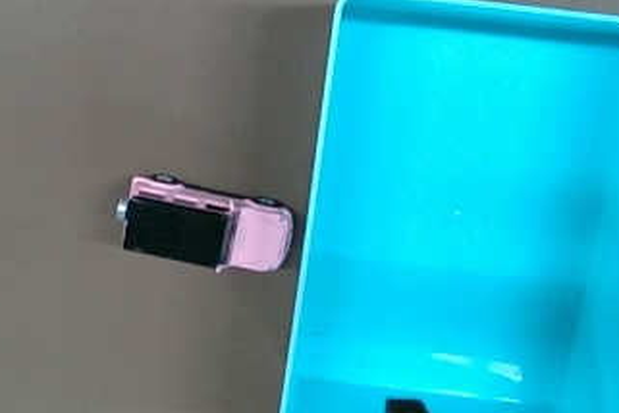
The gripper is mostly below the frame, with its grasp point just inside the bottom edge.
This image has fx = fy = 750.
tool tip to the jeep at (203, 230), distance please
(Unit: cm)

Around 34.7cm

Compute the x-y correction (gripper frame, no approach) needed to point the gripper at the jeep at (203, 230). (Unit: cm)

Right 0.2cm and down 4.2cm

